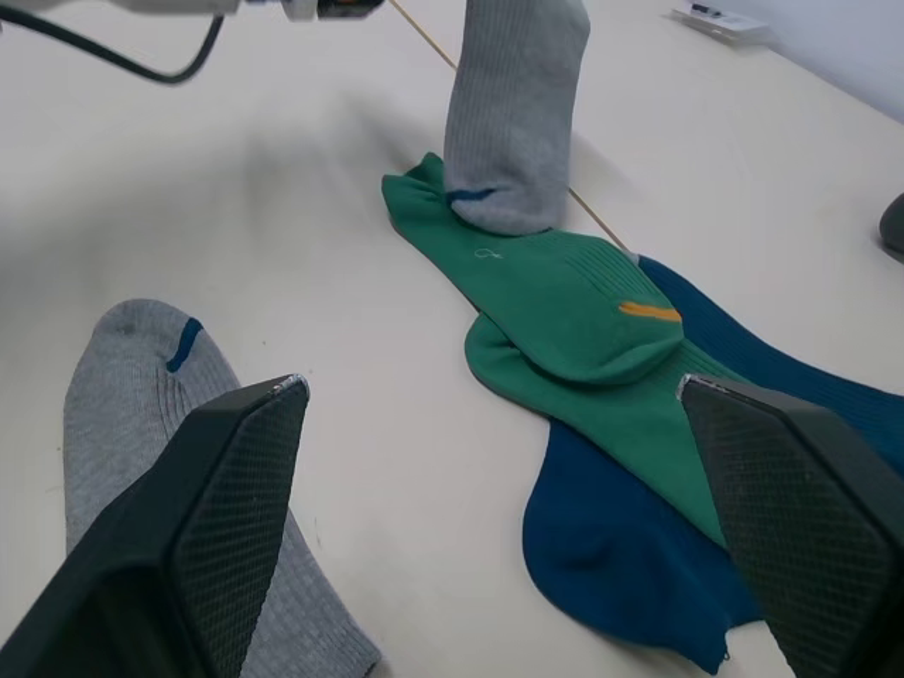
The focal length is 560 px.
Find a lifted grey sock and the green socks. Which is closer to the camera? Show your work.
Lifted grey sock: pixel (519, 98), depth: about 32.2 cm
Green socks: pixel (567, 304), depth: about 28.3 cm
Compare the depths: 28.3 < 32.2
Closer to the camera: green socks
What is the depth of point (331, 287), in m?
0.299
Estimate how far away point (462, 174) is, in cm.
34.1
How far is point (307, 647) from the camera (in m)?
0.172
